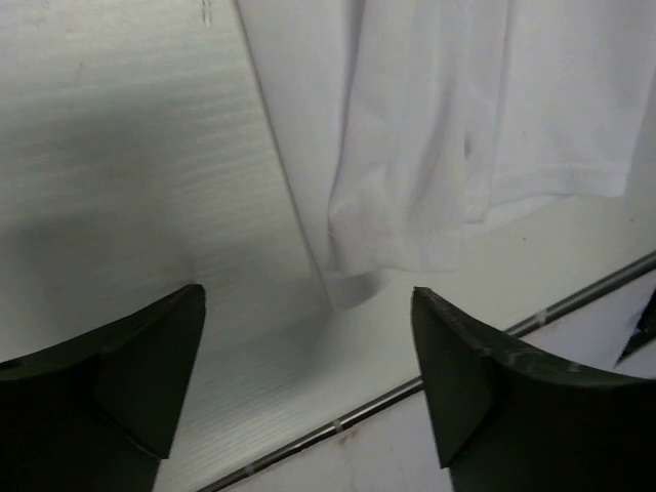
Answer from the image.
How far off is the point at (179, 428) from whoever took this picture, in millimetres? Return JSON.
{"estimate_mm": 179}
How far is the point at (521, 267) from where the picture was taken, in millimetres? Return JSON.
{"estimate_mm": 242}
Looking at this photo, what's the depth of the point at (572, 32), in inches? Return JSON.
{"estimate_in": 7.2}
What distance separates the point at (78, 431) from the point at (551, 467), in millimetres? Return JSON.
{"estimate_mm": 84}
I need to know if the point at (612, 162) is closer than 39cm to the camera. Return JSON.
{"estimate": true}
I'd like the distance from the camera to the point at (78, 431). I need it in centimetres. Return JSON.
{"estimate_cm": 7.6}
